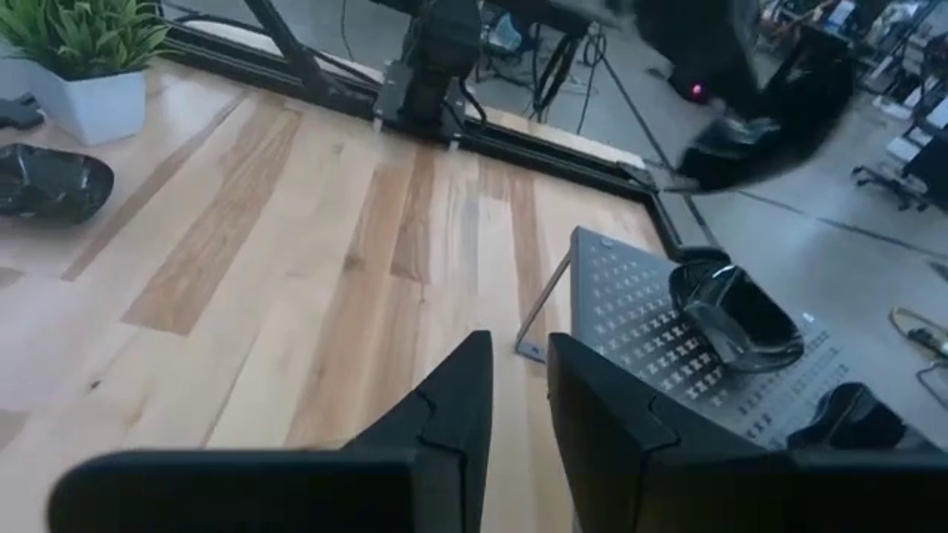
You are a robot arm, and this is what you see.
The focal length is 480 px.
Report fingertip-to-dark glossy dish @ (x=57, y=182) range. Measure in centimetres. 44.5
